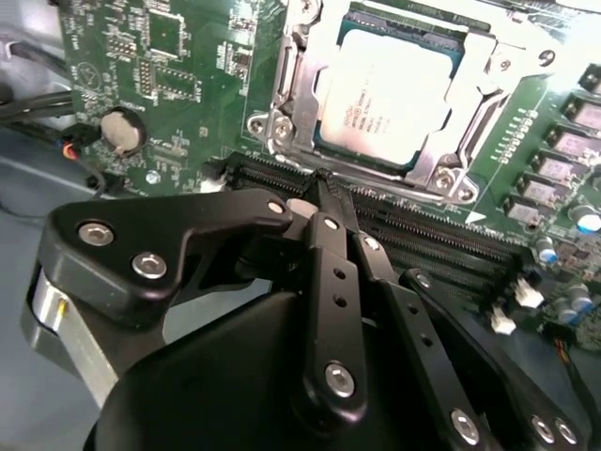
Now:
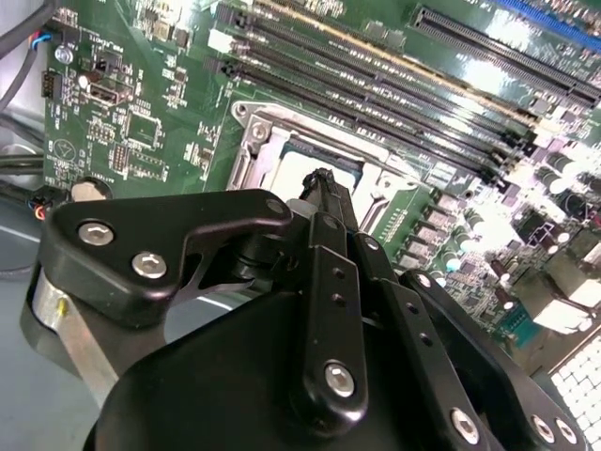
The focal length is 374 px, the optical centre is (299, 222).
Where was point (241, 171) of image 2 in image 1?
[287, 71]
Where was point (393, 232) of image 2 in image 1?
[514, 148]
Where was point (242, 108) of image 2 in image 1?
out of view
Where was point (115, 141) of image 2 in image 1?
[137, 55]
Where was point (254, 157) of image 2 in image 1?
[302, 49]
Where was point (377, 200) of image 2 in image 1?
[487, 97]
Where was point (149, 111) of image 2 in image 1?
[168, 5]
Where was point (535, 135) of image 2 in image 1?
out of view
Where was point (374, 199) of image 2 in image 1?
[482, 96]
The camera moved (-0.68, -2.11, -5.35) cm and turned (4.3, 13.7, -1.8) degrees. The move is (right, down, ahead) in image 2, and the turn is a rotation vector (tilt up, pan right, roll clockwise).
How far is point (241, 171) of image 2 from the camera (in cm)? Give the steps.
In image 1: (287, 71)
Lens distortion: small
With the camera's turn undone = (287, 71) rotated by (-4.3, -13.7, 1.8) degrees = (201, 96)
Disparity in y = 96 - 171 = -75 px
Pixels from centre = 96 - 222 = -126 px
Depth = (focal length * move down - pixels from centre * move ahead) / disparity = (374 * (-2.11) - (-126) * (-5.35)) / (-75) = (-789.14 - 674.1) / (-75) = -1463.24 / (-75) = 19.5 cm
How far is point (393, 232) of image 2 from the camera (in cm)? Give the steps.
In image 1: (514, 148)
Lens distortion: small
With the camera's turn undone = (514, 148) rotated by (-4.3, -13.7, 1.8) degrees = (408, 187)
Disparity in y = 187 - 232 = -45 px
Pixels from centre = 187 - 222 = -35 px
Depth = (focal length * move down - pixels from centre * move ahead) / disparity = (374 * (-2.11) - (-35) * (-5.35)) / (-45) = (-789.14 - 187.25) / (-45) = -976.39 / (-45) = 21.7 cm
